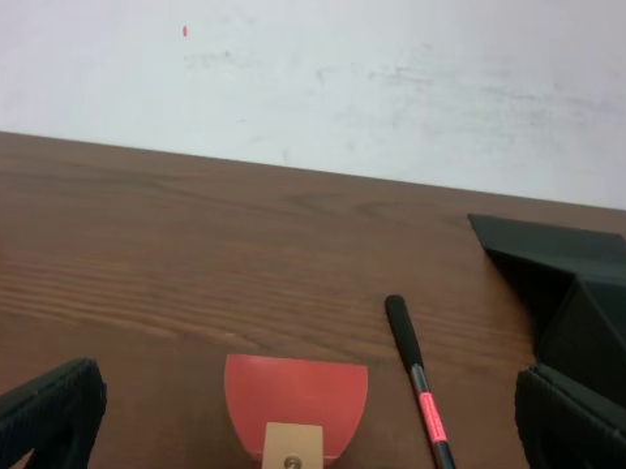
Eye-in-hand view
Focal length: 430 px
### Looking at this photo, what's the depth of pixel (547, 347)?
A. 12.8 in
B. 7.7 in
A. 12.8 in

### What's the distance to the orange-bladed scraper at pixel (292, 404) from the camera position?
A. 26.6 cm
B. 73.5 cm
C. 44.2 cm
A. 26.6 cm

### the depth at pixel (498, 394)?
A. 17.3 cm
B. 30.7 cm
B. 30.7 cm

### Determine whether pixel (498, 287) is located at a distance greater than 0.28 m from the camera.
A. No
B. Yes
B. Yes

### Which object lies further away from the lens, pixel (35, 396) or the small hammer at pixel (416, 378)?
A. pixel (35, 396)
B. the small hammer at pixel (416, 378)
B. the small hammer at pixel (416, 378)

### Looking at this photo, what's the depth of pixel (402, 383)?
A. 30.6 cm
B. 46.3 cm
A. 30.6 cm

